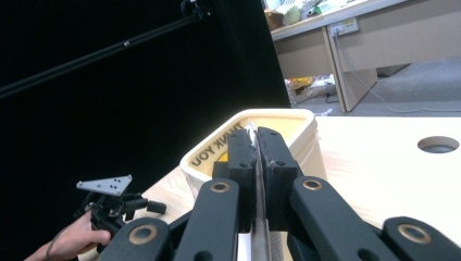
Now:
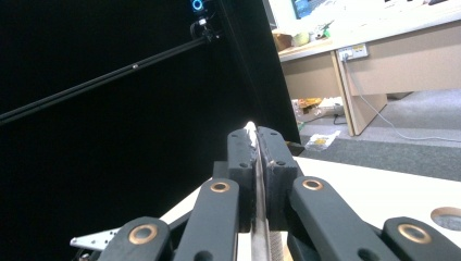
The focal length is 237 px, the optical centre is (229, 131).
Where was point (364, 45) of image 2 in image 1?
[355, 19]
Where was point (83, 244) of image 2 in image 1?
[89, 187]
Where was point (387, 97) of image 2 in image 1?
[377, 74]
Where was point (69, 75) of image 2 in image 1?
[58, 52]
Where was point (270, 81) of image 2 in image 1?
[262, 58]
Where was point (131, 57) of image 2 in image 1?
[121, 33]
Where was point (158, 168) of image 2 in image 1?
[153, 146]
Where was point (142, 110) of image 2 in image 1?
[136, 88]
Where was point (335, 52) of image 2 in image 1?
[326, 28]
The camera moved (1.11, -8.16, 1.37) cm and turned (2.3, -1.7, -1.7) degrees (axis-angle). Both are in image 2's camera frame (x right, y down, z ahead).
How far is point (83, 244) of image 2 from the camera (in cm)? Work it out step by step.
In image 1: (89, 187)
Lens distortion: small
Without the rotation = (89, 187) rotated by (-2.3, 1.7, 1.7) degrees = (95, 192)
Shift in y = 192 − 244 = -52 px
Pixels from centre = 192 − 131 = 61 px
Depth = (focal length × move down − pixels from centre × move ahead) / shift = (237 × (-8.16) − 61 × 1.37) / (-52) = (-1933.92 − 83.57) / (-52) = -2017.49 / (-52) = 38.8 cm
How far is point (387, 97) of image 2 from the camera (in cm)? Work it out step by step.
In image 1: (377, 74)
Lens distortion: small
Without the rotation = (377, 74) rotated by (-2.3, 1.7, 1.7) degrees = (387, 88)
Shift in y = 88 − 97 = -9 px, too small to triangulate
Depth by eye ≈ 208.0 cm
